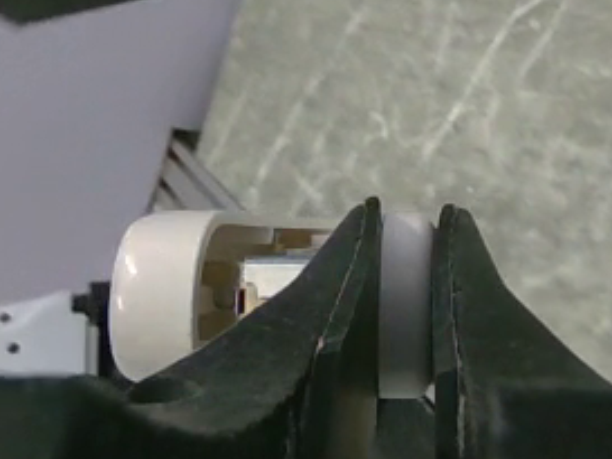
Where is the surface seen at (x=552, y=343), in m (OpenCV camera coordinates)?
(0.024, 0.011, 0.087)

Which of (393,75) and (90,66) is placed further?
(90,66)

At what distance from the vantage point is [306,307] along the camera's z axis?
0.100 meters

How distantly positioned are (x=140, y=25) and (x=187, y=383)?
731mm

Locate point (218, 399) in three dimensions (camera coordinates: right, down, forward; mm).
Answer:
(-7, 13, 75)

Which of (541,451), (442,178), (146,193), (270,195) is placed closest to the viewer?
(541,451)

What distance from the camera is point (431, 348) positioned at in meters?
0.088

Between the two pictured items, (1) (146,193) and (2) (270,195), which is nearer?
(2) (270,195)

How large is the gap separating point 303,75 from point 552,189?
27.4 cm

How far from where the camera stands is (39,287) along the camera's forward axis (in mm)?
847

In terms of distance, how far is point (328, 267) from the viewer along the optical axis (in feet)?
0.377

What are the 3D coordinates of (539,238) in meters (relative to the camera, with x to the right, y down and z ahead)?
(0.118, 0.005, 0.442)

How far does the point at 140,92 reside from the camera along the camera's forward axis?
2.636 feet

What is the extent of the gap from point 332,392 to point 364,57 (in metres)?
0.534

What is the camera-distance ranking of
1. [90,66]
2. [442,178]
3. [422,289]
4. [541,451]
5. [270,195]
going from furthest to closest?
1. [90,66]
2. [270,195]
3. [442,178]
4. [422,289]
5. [541,451]

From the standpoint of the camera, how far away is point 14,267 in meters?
0.827

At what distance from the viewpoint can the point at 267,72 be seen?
70.6 centimetres

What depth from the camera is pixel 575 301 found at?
1.377 ft

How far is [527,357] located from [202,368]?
1.19 inches

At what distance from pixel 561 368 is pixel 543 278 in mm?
369

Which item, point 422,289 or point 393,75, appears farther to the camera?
point 393,75

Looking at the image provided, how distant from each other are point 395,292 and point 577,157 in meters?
0.329

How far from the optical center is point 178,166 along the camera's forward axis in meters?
0.831
